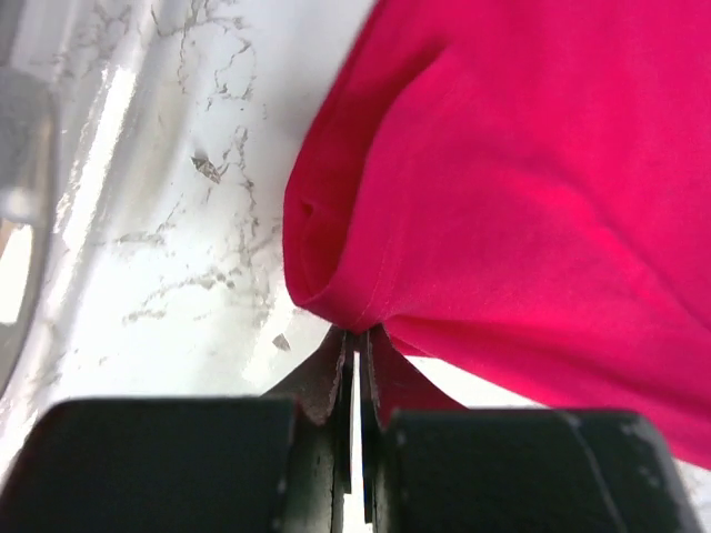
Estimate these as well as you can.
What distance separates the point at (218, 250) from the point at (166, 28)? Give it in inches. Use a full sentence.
The vector from the point at (218, 250) to the point at (166, 28) has a length of 3.2 inches.
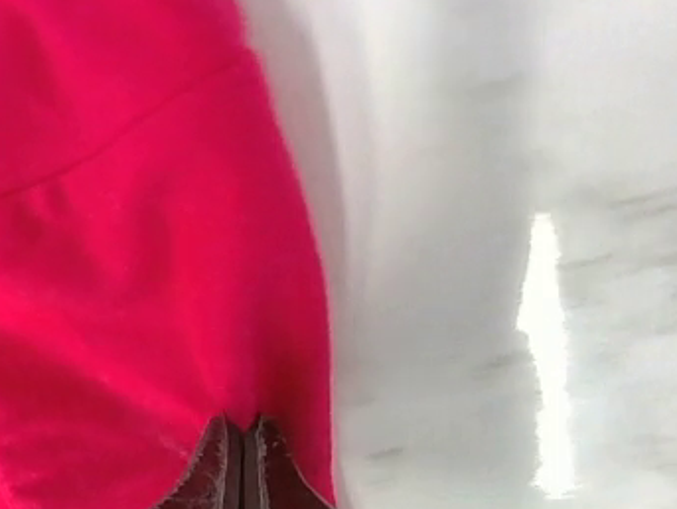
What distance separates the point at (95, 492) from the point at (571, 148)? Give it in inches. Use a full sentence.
The vector from the point at (95, 492) to the point at (571, 148) has a length of 4.4 inches.
